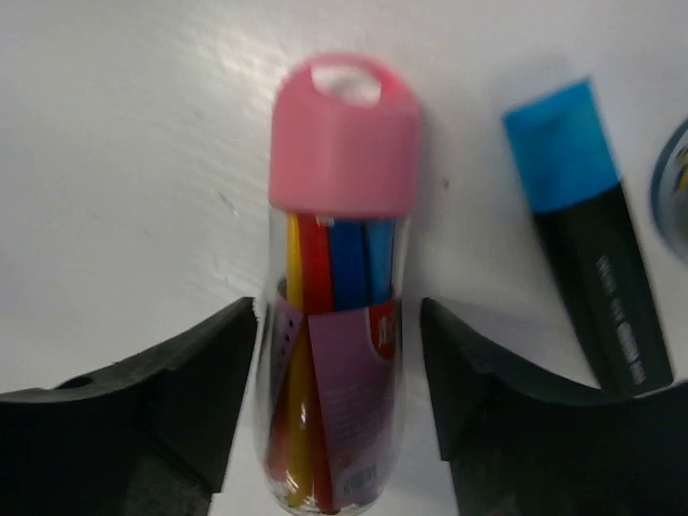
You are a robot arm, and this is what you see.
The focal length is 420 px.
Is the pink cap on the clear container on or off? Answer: It's on.
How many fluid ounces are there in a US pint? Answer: There are 16 US fluid ounces in a US pint.
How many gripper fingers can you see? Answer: Two.
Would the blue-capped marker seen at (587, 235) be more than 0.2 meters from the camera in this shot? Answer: no
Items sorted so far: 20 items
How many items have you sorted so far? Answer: 20 items.
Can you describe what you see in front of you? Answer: My two dark gripper fingers are on either side of a clear container with a pink cap, which holds colourful sticks that look like pencils or pens. To the right lies a black object with a blue end, and part of a round item shows at the right edge. Everything rests on a pale, slightly shiny surface.
